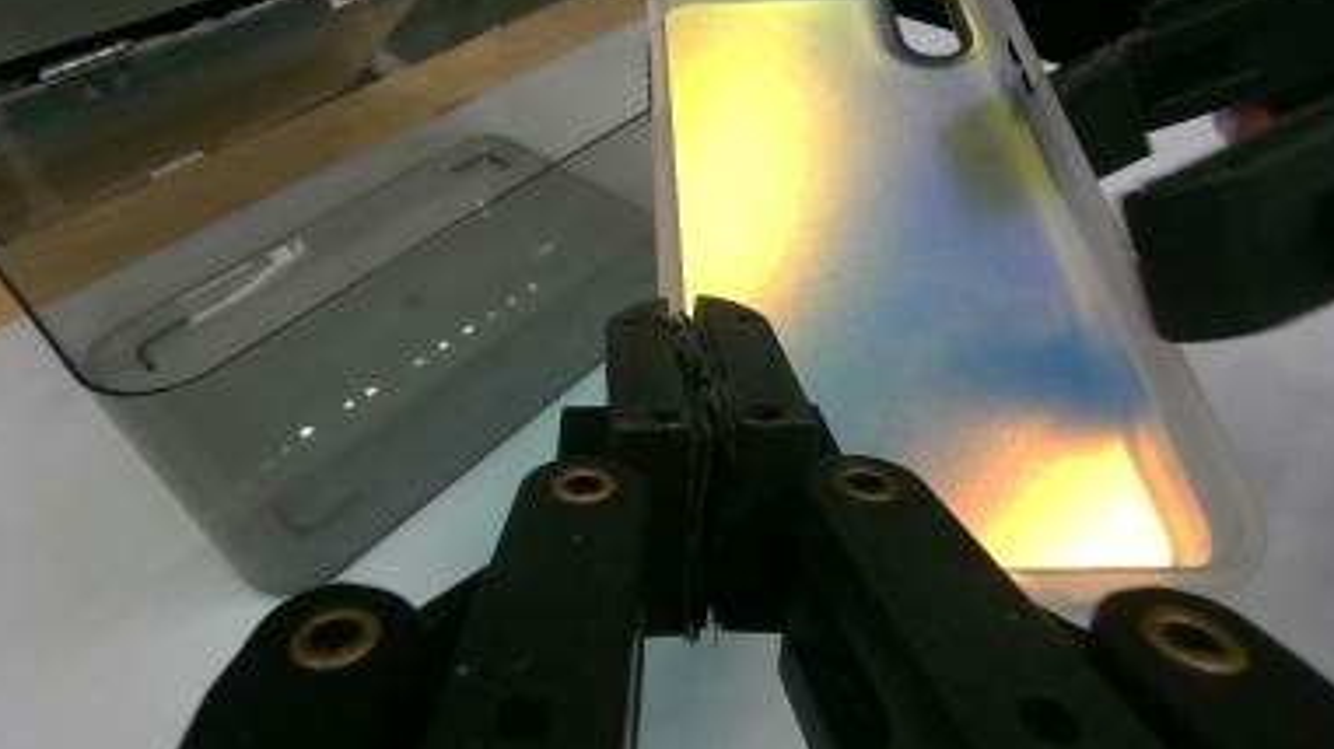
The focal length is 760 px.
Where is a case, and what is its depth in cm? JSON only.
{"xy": [302, 211], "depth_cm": 36.9}
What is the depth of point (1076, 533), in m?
0.090
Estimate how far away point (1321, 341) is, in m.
0.297
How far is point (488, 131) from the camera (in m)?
0.415
